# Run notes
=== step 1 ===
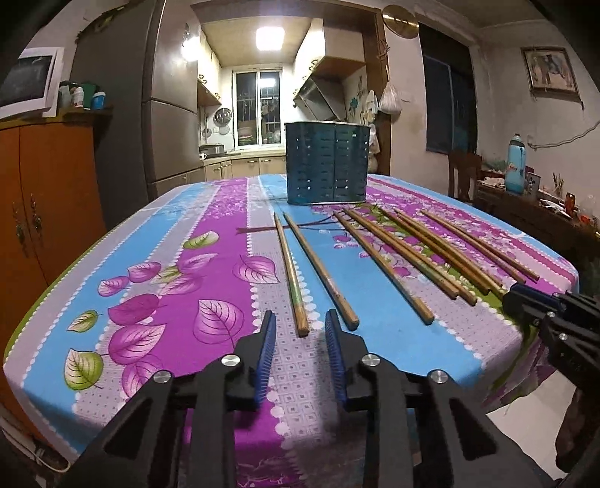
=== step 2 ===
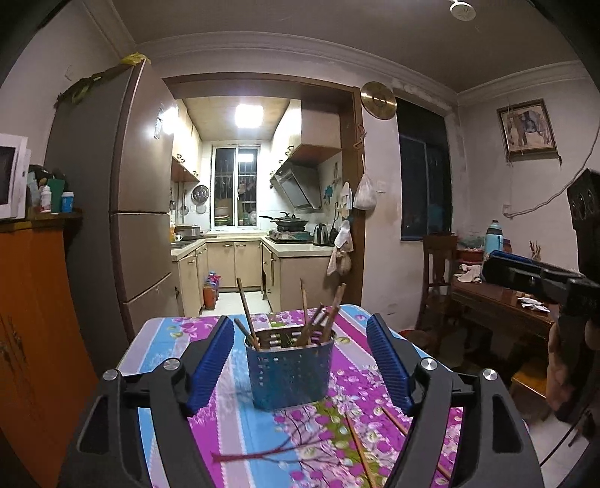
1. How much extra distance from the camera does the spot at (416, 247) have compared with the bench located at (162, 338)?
127.0 centimeters.
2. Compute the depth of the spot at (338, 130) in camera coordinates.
176.1 centimeters.
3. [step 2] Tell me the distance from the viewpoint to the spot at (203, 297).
258.7 centimeters.
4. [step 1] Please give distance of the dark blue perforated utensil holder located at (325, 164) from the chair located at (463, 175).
198.3 centimeters.
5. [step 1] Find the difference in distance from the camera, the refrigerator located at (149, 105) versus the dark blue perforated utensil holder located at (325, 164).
26.2 centimeters.
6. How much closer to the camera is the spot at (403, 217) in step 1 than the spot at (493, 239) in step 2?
64.2 centimeters.
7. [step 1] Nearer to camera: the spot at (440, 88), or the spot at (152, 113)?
The spot at (152, 113).
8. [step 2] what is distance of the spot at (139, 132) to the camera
70.4 centimeters.
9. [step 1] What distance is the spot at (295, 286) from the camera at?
16.7 centimeters.
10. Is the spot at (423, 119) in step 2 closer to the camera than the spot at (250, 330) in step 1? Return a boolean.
False
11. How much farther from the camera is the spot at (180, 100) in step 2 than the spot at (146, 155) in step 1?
94.7 centimeters.
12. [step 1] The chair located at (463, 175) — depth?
159.9 centimeters.
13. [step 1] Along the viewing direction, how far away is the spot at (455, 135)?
159.3 centimeters.
